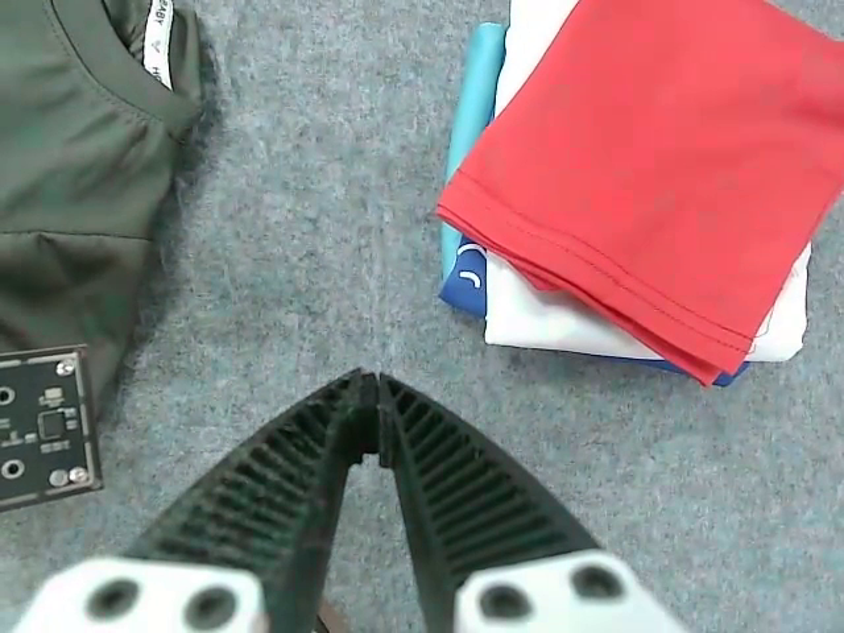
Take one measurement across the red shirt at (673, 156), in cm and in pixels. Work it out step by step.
Actual size ≈ 14.0 cm
Endpoints: (532, 75), (811, 235)
Size in pixels = √((811 − 532)² + (235 − 75)²) = 322 px
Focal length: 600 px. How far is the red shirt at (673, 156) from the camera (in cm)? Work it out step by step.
Depth = focal length × actual size ÷ size in pixels = 600 × 14.0 ÷ 322 = 26.1 cm
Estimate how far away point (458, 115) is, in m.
0.310
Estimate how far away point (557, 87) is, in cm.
26.9
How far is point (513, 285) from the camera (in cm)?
27.4
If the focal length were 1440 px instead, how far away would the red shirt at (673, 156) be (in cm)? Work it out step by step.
Depth = focal length × actual size ÷ size in pixels = 1440 × 14.0 ÷ 322 = 62.6 cm
